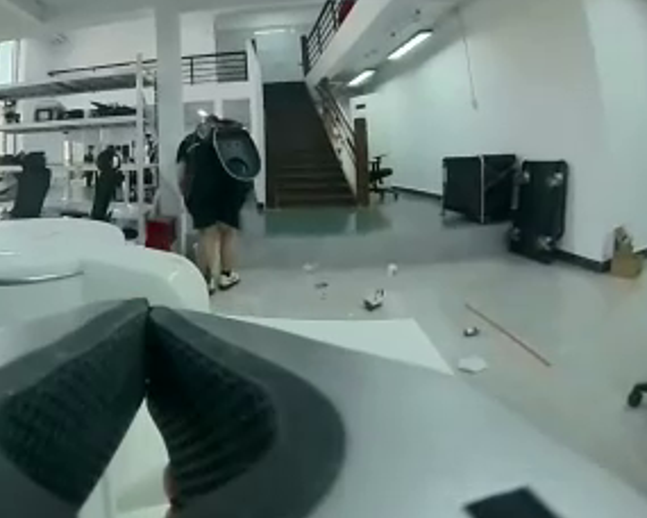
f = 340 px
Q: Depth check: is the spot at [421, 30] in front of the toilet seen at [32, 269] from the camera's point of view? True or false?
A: False
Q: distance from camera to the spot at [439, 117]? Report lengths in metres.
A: 4.63 m
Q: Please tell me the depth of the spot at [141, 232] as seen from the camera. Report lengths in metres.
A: 2.47 m
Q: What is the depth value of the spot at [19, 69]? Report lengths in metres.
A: 2.71 m
